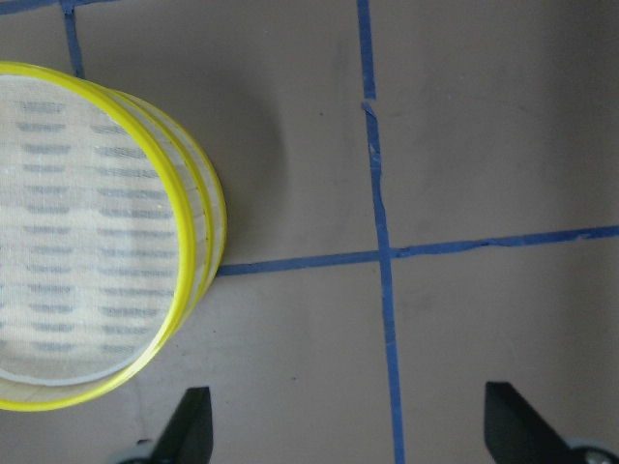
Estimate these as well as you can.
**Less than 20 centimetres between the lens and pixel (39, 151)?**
No

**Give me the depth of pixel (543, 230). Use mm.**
400 millimetres

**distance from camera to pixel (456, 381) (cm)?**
42.3 centimetres

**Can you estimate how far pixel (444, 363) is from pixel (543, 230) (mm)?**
151 millimetres

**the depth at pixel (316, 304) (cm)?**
41.1 centimetres

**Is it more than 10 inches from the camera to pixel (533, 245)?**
Yes

